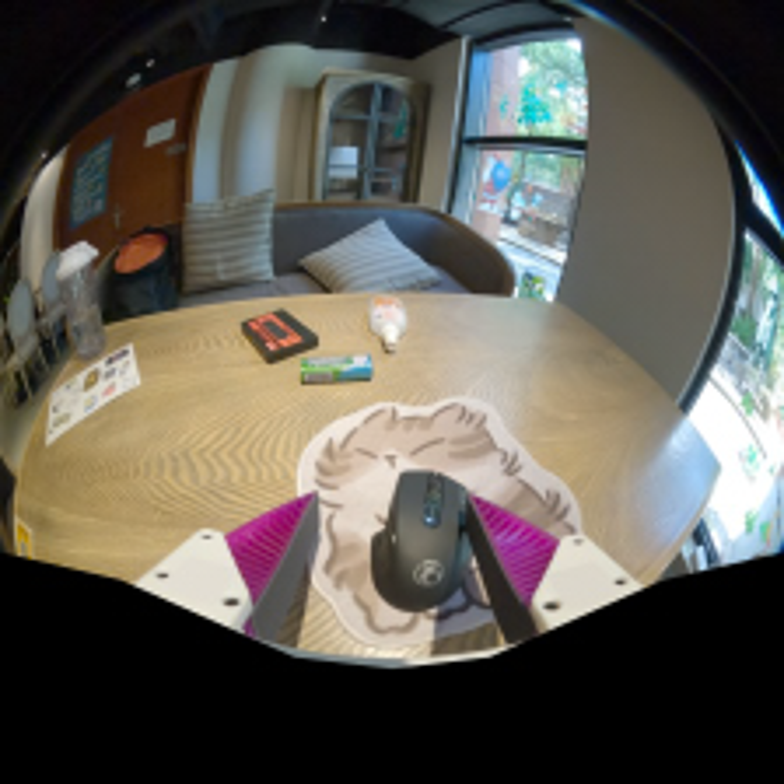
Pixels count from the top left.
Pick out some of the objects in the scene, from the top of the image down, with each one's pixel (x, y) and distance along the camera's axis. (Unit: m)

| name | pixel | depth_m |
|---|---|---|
| striped pillow | [229, 243] | 1.045 |
| striped pillow | [372, 257] | 1.180 |
| brown leather sofa | [467, 264] | 1.291 |
| clear plastic bottle | [386, 316] | 0.470 |
| black and red box | [278, 334] | 0.412 |
| green and blue box | [348, 365] | 0.361 |
| cat-shaped mouse pad | [355, 463] | 0.274 |

